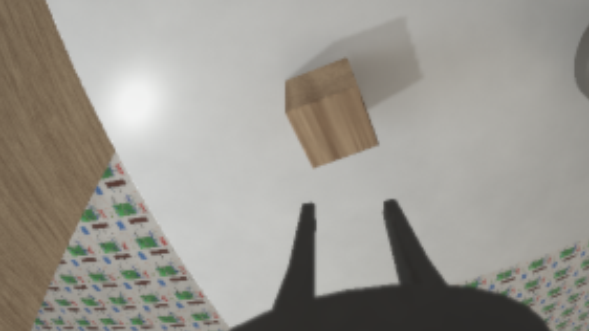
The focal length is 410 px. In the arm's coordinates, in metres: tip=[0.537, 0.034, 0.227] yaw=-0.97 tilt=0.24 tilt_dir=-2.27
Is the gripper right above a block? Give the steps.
Block: pixel (330, 114)
Where the gripper would land: (320, 64)
Error right in the image: about 0.002 m
Error up in the image: about -0.012 m
Image right, in the arm's axes = (cos(yaw), sin(yaw)) = (cos(-0.97), sin(-0.97)) = (0.565, -0.825)
Image up, in the arm's axes = (-sin(yaw), cos(yaw)) = (0.825, 0.565)
Move = error right * image right + error up * image up = 0.002 * (0.565, -0.825) + (-0.012) * (0.825, 0.565) = (-0.009, -0.008) m
Target = tip + move = (0.537, 0.034) + (-0.009, -0.008) = (0.528, 0.026) m
Length of the move = sqrt((-0.009)^2 + (-0.008)^2) = 0.012 m
Lined up (within 0.02 m)? 0.012 < 0.02, so yes
